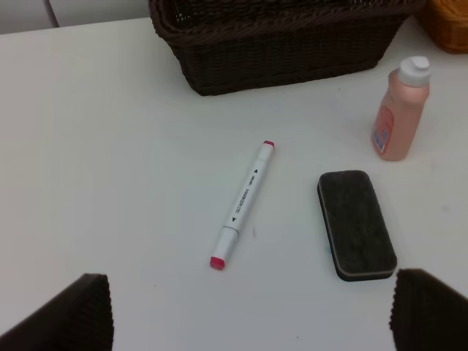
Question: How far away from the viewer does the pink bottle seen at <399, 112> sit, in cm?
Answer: 43.1

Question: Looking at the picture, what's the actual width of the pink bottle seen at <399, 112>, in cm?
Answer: 4.0

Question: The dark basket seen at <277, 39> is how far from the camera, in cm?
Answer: 49.2

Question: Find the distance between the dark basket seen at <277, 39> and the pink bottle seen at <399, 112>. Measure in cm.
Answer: 15.6

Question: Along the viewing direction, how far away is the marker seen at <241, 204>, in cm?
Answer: 45.1

